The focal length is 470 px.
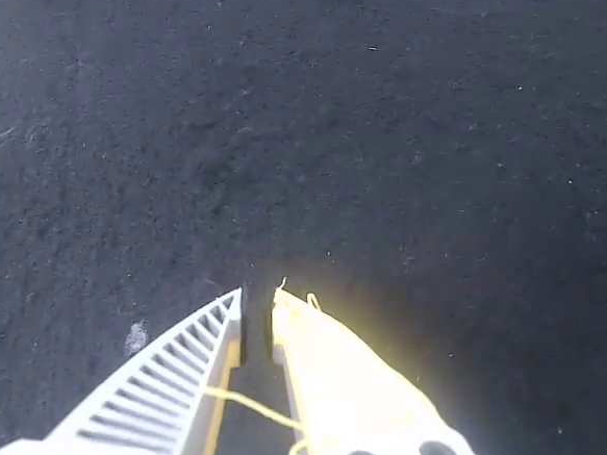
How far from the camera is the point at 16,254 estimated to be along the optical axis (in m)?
0.218

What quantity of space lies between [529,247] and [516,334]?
3.6 centimetres

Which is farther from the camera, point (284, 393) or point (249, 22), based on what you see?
point (249, 22)

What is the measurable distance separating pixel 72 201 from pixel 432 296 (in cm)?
17.3

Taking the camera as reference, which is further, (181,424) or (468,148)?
(468,148)

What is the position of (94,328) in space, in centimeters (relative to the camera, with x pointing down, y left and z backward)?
(4.2, 8.7, -19.5)

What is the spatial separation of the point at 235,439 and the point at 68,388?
0.071 meters

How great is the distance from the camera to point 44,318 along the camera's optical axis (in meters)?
0.201

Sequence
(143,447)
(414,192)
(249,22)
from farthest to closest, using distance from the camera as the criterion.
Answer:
(249,22) > (414,192) > (143,447)

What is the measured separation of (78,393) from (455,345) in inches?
5.68

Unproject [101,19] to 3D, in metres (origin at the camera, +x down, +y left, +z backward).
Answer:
(-0.130, 0.126, -0.295)

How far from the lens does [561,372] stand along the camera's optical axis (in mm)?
163

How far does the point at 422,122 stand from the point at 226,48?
11.9 centimetres

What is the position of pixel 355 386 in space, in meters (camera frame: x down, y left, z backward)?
(0.032, -0.010, -0.096)

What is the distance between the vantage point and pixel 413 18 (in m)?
0.254

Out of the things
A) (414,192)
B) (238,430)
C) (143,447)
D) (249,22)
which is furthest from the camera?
(249,22)

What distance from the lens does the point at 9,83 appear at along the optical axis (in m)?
0.279

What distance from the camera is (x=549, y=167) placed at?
20.1 centimetres

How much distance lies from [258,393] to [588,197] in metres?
0.150

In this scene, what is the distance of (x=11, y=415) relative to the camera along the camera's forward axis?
0.599 feet

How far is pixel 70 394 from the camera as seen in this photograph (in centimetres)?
18.3

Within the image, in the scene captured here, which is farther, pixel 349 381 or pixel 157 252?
pixel 157 252

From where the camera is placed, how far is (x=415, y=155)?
0.699 feet
